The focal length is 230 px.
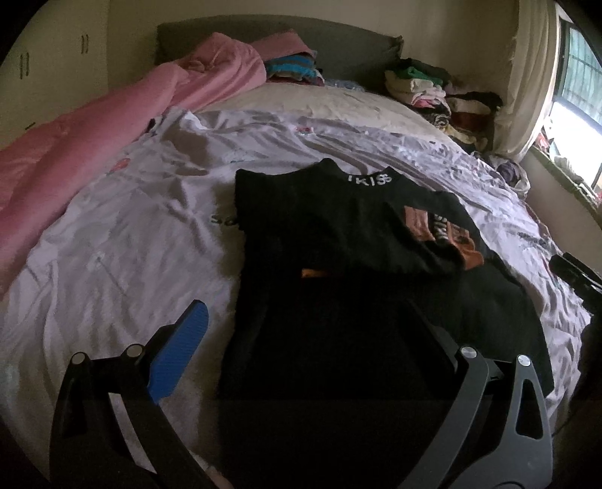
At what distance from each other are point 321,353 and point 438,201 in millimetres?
347

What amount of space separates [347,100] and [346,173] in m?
0.953

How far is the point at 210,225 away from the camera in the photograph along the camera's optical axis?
0.266 metres

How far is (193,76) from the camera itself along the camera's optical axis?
0.750 metres

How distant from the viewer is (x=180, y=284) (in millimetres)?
205

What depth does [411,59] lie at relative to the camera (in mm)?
1210

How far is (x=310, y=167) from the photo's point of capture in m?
0.362

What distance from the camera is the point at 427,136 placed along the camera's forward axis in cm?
82.7

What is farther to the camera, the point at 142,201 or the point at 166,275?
the point at 142,201

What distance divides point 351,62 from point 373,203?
73.52 inches

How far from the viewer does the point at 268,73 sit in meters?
1.235

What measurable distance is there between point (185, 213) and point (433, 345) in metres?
0.285

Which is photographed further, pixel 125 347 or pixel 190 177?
pixel 190 177

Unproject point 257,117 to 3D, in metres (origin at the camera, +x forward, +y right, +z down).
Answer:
(0.582, -0.122, -0.344)

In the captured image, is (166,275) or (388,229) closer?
(166,275)

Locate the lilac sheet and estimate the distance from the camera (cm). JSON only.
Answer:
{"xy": [124, 241], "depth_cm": 23.0}

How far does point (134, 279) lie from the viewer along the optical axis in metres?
0.197

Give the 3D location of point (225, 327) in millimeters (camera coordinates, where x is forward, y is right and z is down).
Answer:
(184, -66, 76)

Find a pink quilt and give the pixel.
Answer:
(94, 124)
